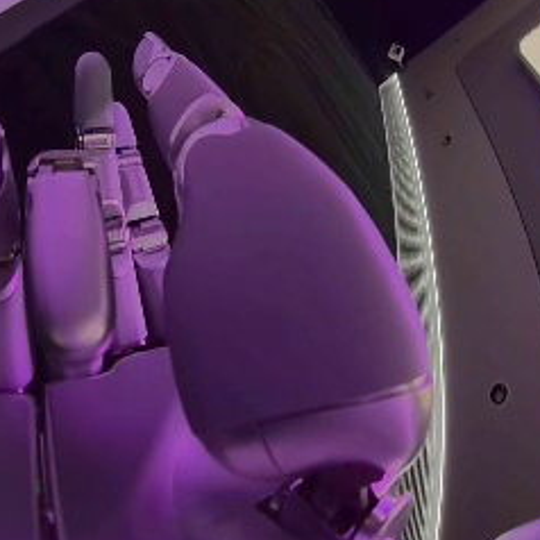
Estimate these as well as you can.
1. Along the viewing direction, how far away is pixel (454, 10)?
roughly 240 cm
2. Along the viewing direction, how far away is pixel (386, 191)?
roughly 231 cm
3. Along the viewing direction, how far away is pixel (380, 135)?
roughly 257 cm
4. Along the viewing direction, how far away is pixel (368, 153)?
roughly 217 cm
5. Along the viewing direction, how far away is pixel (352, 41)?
roughly 270 cm
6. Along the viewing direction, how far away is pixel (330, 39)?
roughly 220 cm
